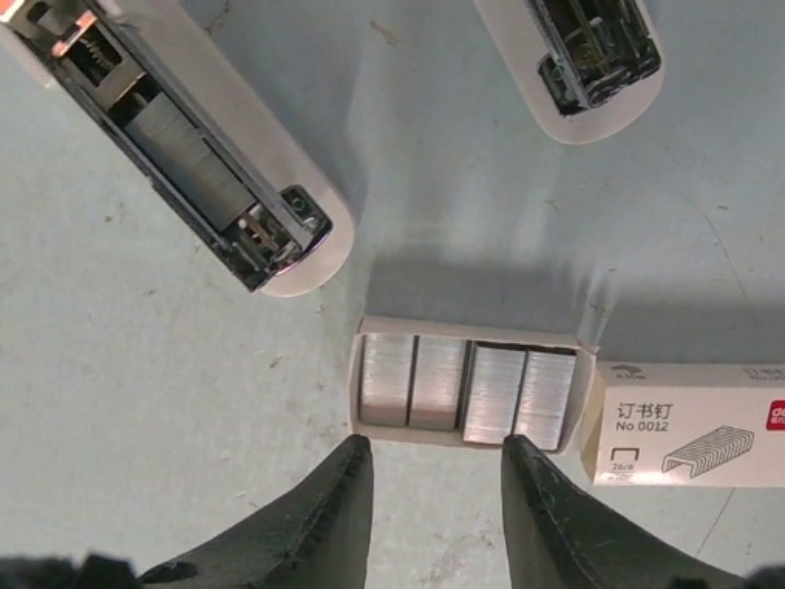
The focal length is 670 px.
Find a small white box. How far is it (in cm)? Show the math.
Pixel: (694, 424)
Edges: (699, 485), (701, 366)
Span in pixels = sqrt((701 - 699)^2 + (485 - 366)^2) = 119 px
Physical span ≈ 3.1 cm
Depth = focal length * physical span / span in pixels = 670 * 3.1 / 119 = 17.5 cm
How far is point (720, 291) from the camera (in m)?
0.17
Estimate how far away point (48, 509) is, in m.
0.20
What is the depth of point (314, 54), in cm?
14.6
